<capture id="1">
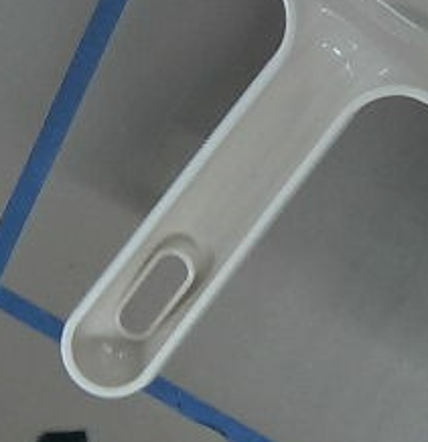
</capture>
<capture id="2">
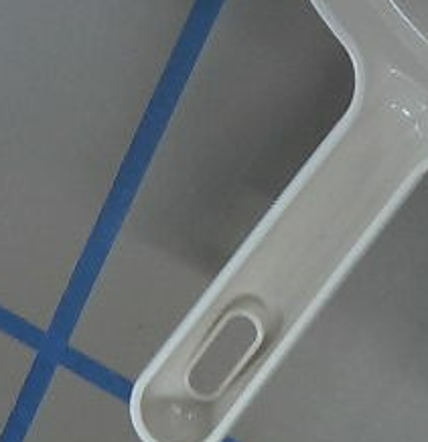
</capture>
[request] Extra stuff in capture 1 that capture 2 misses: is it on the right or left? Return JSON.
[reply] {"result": "right"}
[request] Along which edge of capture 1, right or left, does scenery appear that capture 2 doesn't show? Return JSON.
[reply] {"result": "right"}
